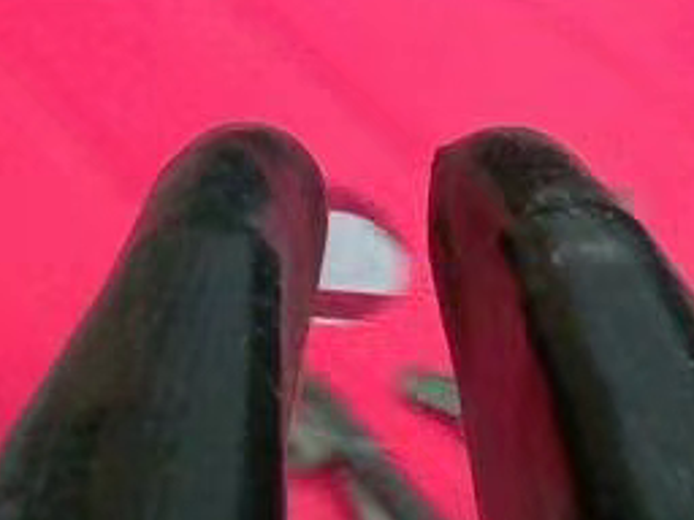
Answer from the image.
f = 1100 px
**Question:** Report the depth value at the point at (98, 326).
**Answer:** 66 mm.

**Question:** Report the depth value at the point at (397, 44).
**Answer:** 260 mm.

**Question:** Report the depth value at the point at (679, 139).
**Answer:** 239 mm.

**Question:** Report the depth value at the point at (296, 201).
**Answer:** 84 mm.

